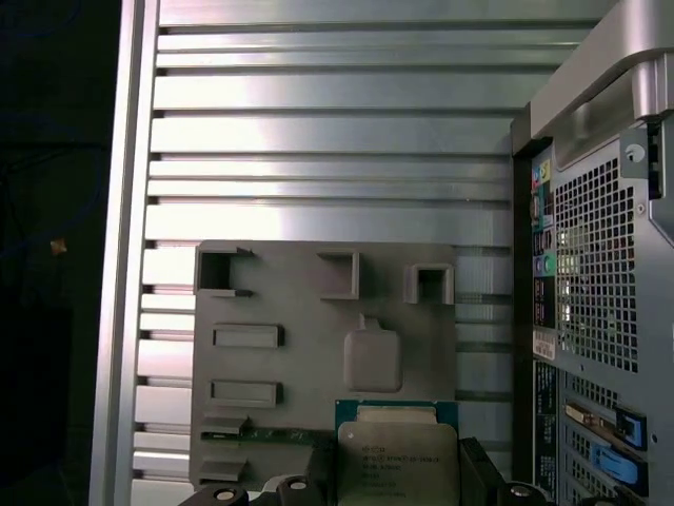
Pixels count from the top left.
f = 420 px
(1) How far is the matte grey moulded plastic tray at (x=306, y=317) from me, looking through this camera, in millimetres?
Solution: 344 mm
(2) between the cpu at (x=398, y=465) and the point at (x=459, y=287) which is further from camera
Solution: The point at (x=459, y=287)
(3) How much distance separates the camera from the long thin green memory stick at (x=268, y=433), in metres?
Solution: 0.331 m
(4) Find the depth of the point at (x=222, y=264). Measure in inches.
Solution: 13.5 in
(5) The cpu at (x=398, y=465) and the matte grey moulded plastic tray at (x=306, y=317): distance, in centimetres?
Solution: 21.8 cm
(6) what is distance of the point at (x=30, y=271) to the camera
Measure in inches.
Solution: 47.5 in
